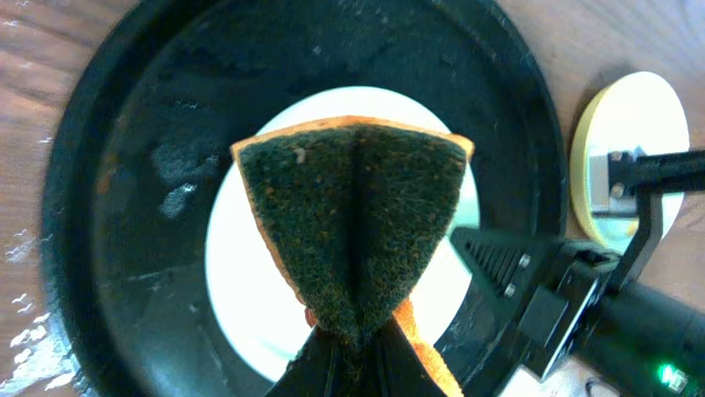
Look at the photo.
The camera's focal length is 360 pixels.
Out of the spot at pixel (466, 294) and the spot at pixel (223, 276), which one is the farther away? The spot at pixel (466, 294)
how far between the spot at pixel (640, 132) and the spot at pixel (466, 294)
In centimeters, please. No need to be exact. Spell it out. Twenty-nine centimetres
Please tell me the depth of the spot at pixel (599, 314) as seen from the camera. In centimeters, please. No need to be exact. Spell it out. Eighteen centimetres
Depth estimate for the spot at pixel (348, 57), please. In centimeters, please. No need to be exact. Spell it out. Twenty-three centimetres
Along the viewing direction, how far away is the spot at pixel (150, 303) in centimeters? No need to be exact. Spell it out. Eighteen centimetres
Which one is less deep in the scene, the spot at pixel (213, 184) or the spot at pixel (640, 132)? The spot at pixel (213, 184)
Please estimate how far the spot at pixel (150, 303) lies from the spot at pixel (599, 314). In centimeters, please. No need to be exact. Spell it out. Twenty-three centimetres
